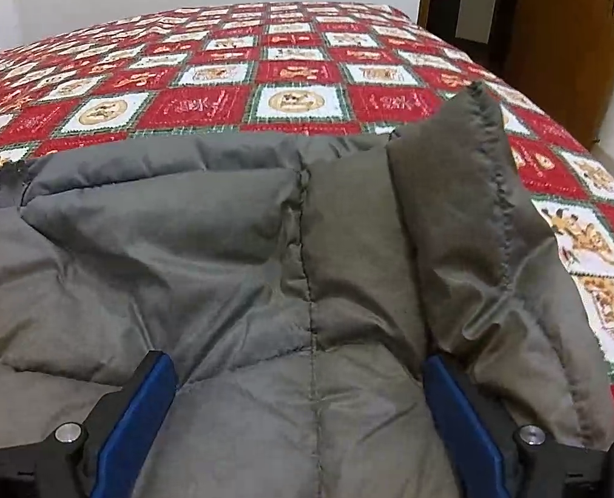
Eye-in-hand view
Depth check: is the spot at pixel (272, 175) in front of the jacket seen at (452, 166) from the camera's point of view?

No

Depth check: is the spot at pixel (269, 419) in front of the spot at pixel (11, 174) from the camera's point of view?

Yes

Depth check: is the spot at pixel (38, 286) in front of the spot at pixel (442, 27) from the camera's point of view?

Yes

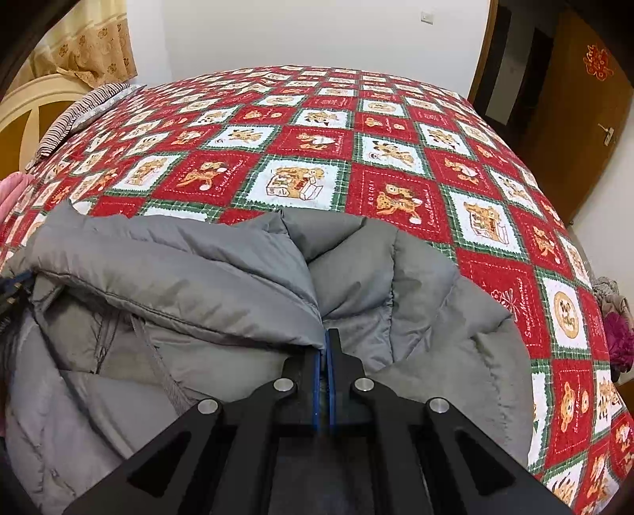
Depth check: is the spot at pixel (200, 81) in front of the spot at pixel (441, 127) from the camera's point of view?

No

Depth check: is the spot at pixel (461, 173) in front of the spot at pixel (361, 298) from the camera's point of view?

No

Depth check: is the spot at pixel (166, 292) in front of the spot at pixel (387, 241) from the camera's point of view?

Yes

